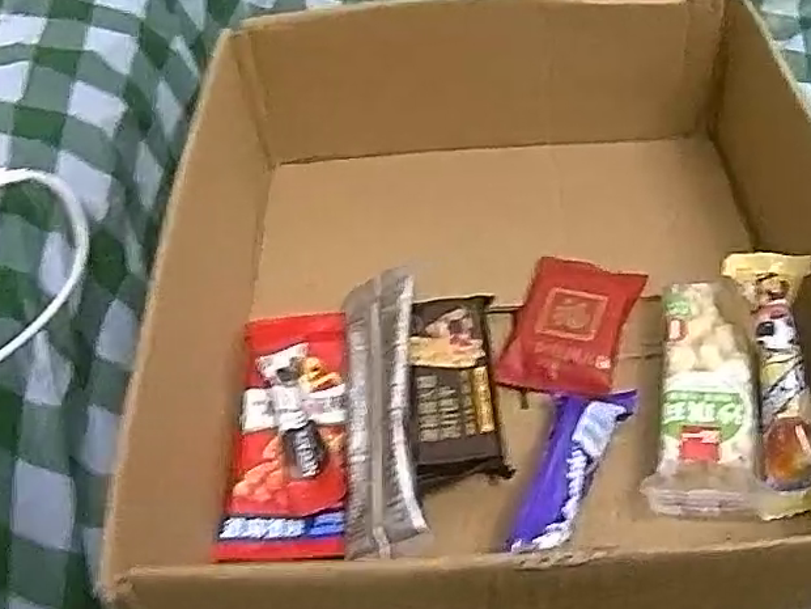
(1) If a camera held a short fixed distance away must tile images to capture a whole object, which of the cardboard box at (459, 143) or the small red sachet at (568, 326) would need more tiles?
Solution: the cardboard box
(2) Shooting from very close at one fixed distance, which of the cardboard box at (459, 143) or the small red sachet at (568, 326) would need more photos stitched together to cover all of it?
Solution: the cardboard box
